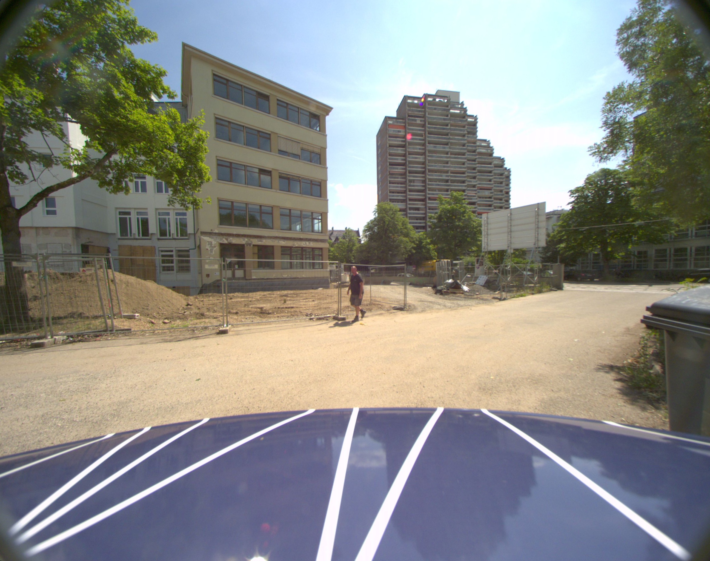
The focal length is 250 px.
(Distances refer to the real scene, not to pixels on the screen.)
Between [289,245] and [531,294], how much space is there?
22204mm

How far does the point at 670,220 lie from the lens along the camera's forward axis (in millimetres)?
7195

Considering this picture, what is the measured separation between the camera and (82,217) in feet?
75.7

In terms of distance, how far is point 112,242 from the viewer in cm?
2637

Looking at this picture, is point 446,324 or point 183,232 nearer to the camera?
point 446,324

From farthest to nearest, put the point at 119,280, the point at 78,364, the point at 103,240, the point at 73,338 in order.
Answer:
the point at 103,240, the point at 119,280, the point at 73,338, the point at 78,364

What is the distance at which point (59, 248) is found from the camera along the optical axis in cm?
2276

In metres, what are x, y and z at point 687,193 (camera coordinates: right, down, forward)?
(9.33, -2.52, 7.03)

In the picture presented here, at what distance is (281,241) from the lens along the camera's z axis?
26783 millimetres

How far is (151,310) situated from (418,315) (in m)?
10.8

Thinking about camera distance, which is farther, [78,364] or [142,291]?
[142,291]

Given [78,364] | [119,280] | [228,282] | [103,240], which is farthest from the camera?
[103,240]

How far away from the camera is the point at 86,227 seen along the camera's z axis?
23.6 metres

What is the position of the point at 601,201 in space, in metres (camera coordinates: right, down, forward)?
(29.40, -9.80, 29.90)

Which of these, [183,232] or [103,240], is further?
[183,232]

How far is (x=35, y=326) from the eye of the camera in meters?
6.56

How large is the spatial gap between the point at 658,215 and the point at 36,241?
40795 mm

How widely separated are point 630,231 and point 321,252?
123ft

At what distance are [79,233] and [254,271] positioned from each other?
15843 mm

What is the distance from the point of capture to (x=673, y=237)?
3239 cm

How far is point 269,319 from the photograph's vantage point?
31.1 ft

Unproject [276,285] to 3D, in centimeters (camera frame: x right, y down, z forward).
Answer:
(-851, 23, 2654)

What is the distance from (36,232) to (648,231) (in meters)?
60.6
